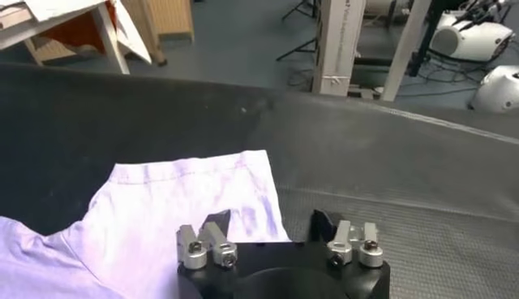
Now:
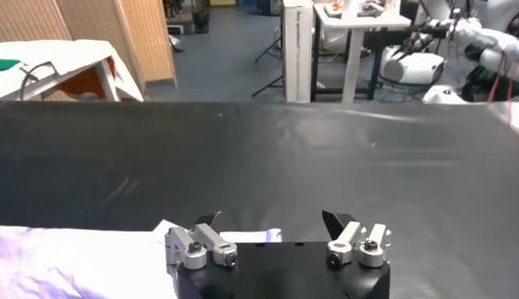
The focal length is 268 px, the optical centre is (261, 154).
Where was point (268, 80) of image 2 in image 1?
[296, 43]
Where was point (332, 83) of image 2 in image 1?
[370, 52]
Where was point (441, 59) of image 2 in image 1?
[508, 32]
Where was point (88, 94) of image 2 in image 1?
[88, 47]
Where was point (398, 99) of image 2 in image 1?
[447, 78]
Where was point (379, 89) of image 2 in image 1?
[424, 64]
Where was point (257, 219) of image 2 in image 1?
out of view
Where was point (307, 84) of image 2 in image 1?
[351, 56]
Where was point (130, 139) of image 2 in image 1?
[95, 144]
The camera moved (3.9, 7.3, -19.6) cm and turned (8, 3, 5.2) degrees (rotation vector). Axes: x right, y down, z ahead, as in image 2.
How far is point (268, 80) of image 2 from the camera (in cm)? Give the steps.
Same point in image 1: (296, 43)
Lens distortion: small
Corrected for the turn = (296, 43) rotated by (-8, -3, -5.2) degrees = (273, 83)
Disparity in x = 273 − 268 = 5 px, too small to triangulate
Depth by eye ≈ 275.0 cm
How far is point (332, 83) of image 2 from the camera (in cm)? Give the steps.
Same point in image 1: (370, 52)
Lens distortion: small
Corrected for the turn = (370, 52) rotated by (-8, -3, -5.2) degrees = (342, 86)
Disparity in x = 342 − 332 = 10 px
Pixels from centre = 342 − 261 = 81 px
Depth = (focal length × move right − pixels from centre × move ahead) ÷ disparity = (268 × 3.9 − 81 × (-19.6)) ÷ 10 = (1045.2 − (-1587.6)) ÷ 10 = 2632.8 ÷ 10 = 263.3 cm
